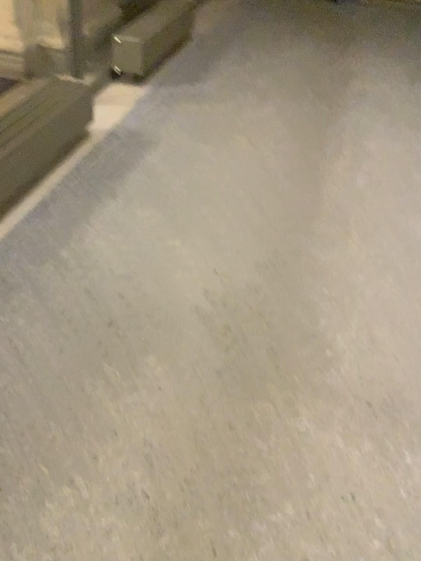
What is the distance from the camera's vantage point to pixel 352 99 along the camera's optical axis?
4.35m

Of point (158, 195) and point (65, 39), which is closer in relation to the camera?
point (158, 195)

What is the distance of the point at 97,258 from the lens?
247cm

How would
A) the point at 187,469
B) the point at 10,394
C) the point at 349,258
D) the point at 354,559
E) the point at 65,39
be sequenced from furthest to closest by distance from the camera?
the point at 65,39 > the point at 349,258 > the point at 10,394 > the point at 187,469 > the point at 354,559

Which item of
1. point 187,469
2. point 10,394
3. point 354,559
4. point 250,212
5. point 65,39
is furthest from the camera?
point 65,39

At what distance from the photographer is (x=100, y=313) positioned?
86.8 inches

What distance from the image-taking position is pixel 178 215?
2.81 meters

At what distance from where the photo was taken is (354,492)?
1712 millimetres

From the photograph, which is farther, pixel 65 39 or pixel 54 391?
pixel 65 39

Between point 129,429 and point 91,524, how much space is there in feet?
1.03

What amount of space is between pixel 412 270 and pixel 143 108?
2014mm

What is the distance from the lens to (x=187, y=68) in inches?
176

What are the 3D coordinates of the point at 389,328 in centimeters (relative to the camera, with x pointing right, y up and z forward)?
(66, -17, 231)

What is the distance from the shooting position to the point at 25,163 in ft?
8.29

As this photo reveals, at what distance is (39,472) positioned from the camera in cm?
166

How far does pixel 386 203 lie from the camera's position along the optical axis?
3.11m

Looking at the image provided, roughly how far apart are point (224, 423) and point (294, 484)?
0.27 metres

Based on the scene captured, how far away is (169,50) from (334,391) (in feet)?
10.5

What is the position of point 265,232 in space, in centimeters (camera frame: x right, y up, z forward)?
(25, 22, 276)

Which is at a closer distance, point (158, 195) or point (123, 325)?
point (123, 325)

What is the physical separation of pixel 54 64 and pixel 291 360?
2.82 meters

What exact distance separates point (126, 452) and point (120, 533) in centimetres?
24

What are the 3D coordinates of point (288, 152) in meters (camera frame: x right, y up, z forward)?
(0.45, 0.74, 3.50)
